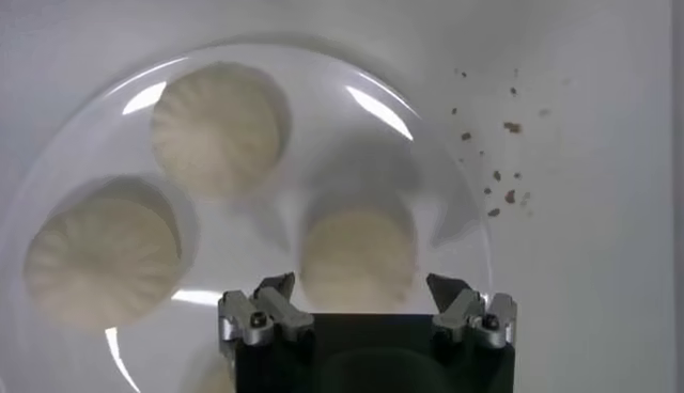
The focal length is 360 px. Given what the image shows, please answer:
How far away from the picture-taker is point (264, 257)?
9.89 inches

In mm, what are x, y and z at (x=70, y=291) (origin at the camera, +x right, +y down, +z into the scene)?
(-148, 49, 189)

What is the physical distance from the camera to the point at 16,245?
218 mm

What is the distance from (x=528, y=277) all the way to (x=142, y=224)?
27.9 centimetres

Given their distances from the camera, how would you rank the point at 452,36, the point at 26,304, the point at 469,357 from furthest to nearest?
the point at 452,36, the point at 26,304, the point at 469,357

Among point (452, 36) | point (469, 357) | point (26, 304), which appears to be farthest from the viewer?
point (452, 36)

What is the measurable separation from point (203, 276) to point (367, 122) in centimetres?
15.7

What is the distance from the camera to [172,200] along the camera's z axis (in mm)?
241

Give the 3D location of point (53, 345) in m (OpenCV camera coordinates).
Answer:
(-0.189, 0.093, 0.227)

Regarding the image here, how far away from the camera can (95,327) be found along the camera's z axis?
0.649ft

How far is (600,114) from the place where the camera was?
0.290 meters

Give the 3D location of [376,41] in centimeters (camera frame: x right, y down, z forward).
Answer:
(2.3, -12.1, 26.9)

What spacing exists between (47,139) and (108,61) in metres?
0.067

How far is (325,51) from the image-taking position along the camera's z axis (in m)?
0.264

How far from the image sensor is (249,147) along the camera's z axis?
0.237 meters

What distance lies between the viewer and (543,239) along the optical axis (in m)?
0.279

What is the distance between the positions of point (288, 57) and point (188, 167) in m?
0.099

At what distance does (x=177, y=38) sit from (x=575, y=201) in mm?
328

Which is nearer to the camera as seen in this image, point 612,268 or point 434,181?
point 434,181

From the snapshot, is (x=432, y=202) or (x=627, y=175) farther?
(x=627, y=175)

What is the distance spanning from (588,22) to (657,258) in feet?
0.670

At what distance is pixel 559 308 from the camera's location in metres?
0.279
